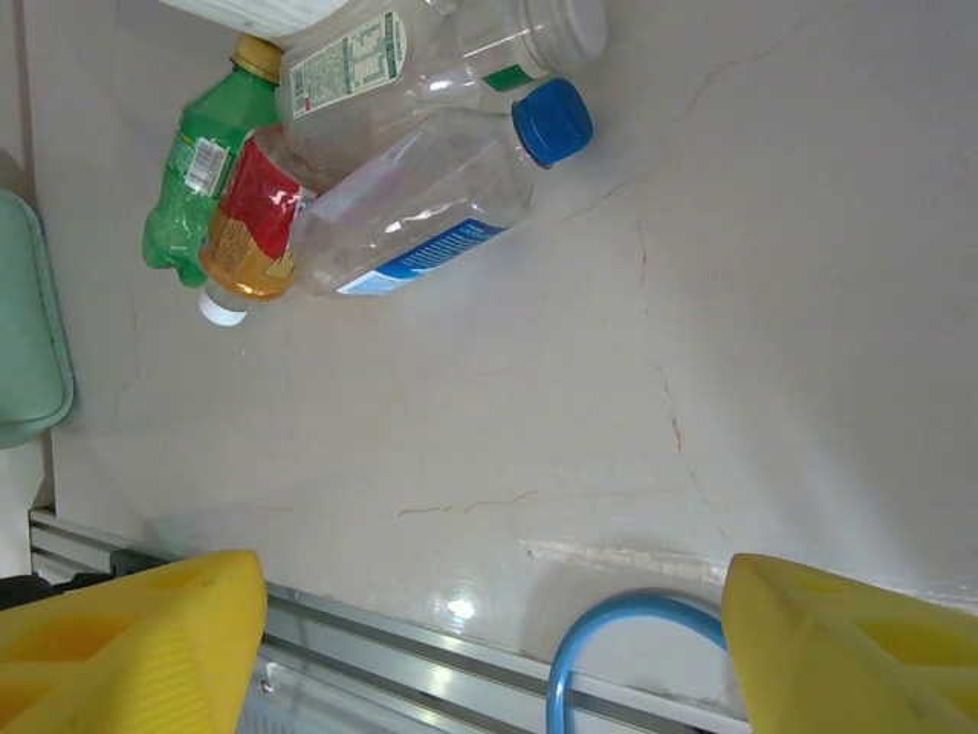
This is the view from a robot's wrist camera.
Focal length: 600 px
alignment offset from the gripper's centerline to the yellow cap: left by 14 cm / up by 8 cm
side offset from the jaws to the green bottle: left by 16 cm
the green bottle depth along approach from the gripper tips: 31 cm
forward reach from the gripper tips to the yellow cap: 32 cm
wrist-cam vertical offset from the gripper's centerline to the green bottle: up by 5 cm
